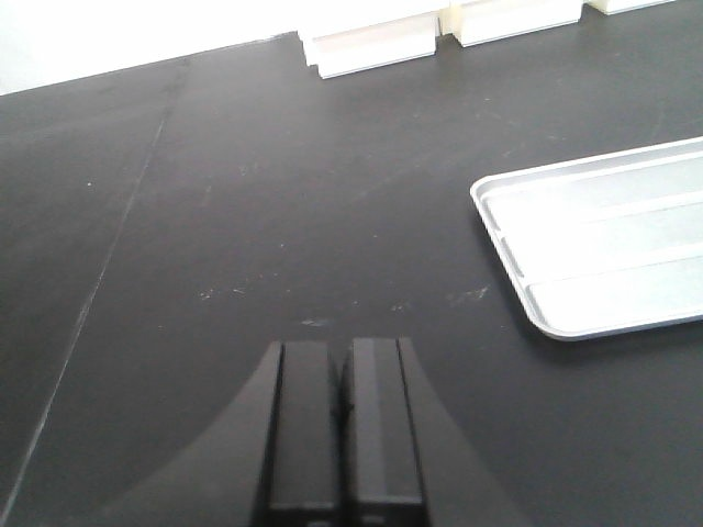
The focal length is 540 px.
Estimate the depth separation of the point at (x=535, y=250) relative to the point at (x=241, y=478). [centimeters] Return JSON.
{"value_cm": 24.5}
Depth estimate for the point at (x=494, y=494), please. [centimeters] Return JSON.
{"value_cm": 7.1}
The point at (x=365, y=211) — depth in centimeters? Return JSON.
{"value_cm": 38.6}
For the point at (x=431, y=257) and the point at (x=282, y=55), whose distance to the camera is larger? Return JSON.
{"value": "point at (x=282, y=55)"}
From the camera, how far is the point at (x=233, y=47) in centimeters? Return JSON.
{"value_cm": 75.9}
